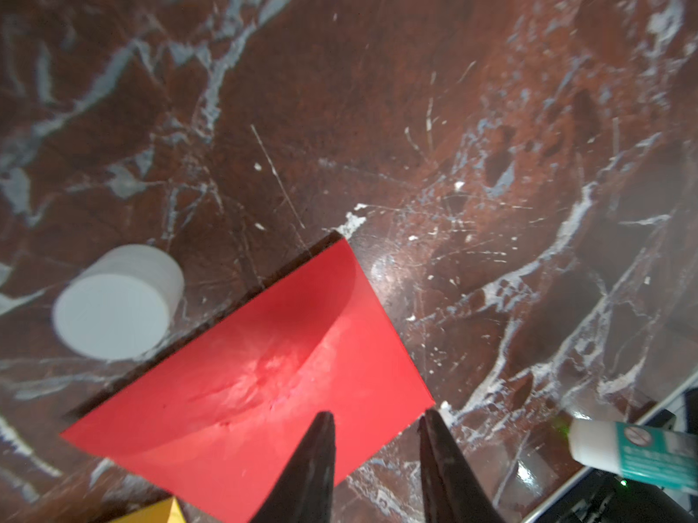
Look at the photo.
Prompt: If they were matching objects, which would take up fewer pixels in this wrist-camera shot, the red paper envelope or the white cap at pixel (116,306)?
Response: the red paper envelope

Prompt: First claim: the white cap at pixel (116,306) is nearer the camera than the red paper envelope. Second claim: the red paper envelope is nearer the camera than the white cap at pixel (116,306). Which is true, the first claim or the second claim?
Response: the first claim

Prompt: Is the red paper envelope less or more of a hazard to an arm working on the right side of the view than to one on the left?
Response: less

